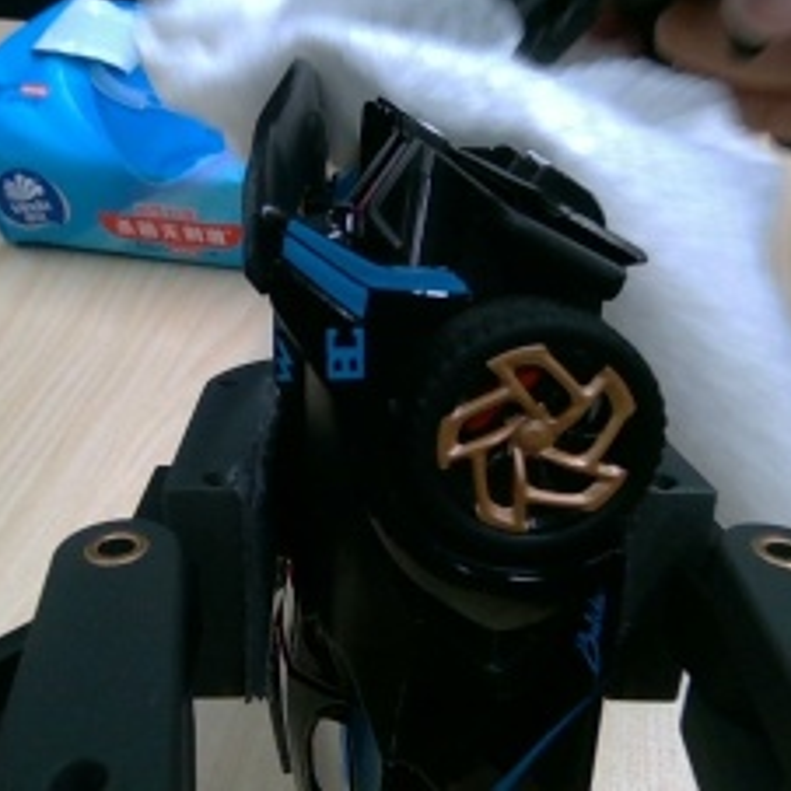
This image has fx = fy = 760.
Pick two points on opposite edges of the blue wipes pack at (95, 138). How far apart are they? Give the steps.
Actual size ≈ 10.7 cm
Edges: (84, 247), (110, 3)
Apparent size = sqrt((110 - 84)^2 + (247 - 3)^2) = 245 px
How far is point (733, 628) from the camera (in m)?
0.066
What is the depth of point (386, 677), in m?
0.080
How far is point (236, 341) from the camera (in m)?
0.298
